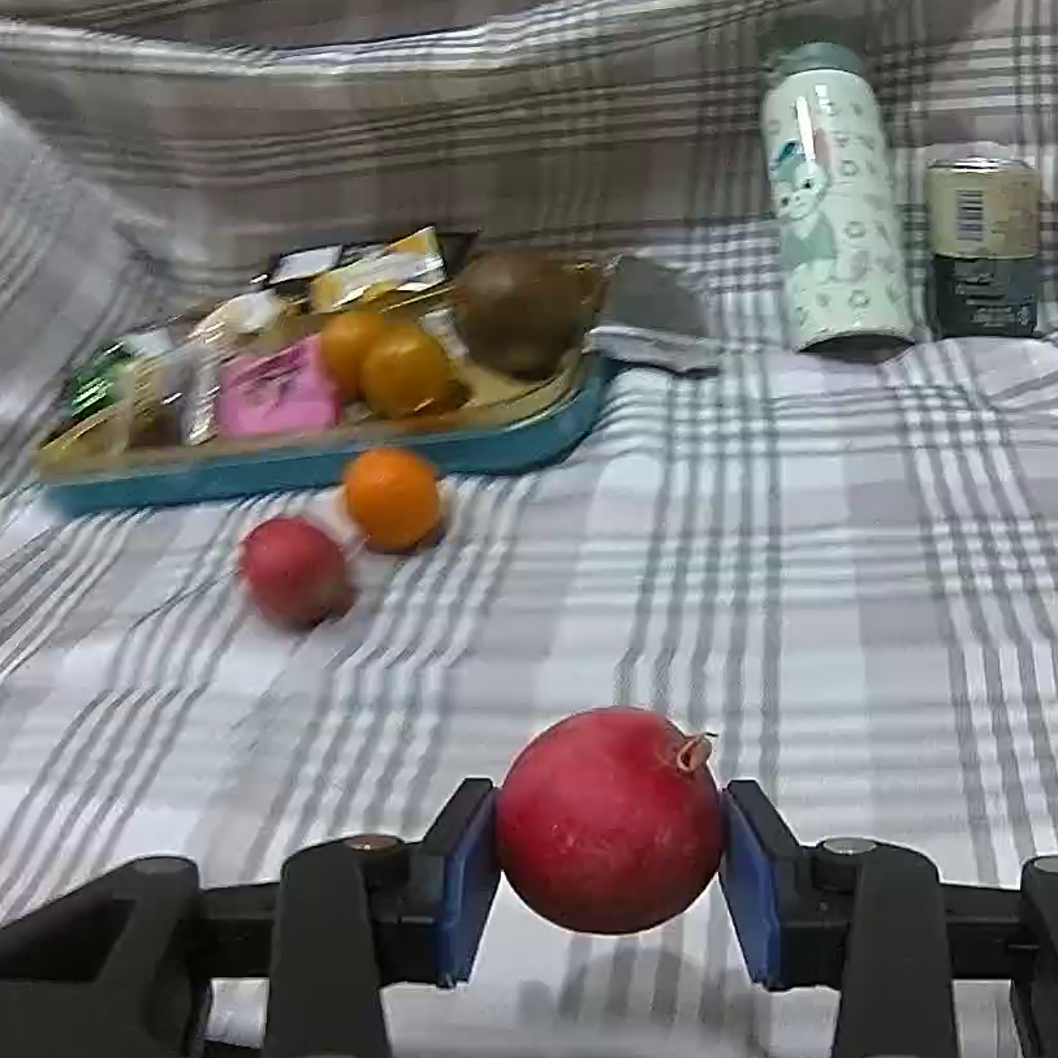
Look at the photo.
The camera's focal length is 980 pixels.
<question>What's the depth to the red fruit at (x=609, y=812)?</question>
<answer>Roughly 4.8 inches.</answer>
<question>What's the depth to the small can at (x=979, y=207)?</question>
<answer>Roughly 16.8 inches.</answer>
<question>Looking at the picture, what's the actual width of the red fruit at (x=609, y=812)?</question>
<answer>Roughly 1.2 inches.</answer>
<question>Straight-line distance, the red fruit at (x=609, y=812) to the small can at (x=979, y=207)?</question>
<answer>Roughly 16.0 inches.</answer>
